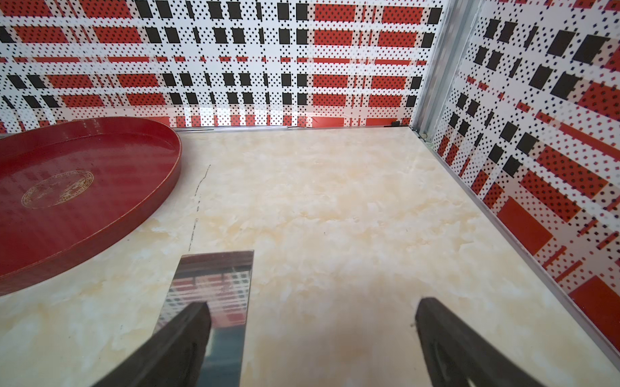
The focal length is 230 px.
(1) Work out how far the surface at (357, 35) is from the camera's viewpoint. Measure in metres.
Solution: 0.401 metres
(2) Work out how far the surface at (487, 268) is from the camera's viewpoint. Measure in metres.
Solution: 0.232 metres
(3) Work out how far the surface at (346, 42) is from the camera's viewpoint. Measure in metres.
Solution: 0.407 metres
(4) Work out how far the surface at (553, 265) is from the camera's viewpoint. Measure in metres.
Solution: 0.276 metres
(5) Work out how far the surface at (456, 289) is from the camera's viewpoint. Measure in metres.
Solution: 0.216 metres
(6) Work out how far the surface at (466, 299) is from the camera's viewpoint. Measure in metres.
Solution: 0.209 metres
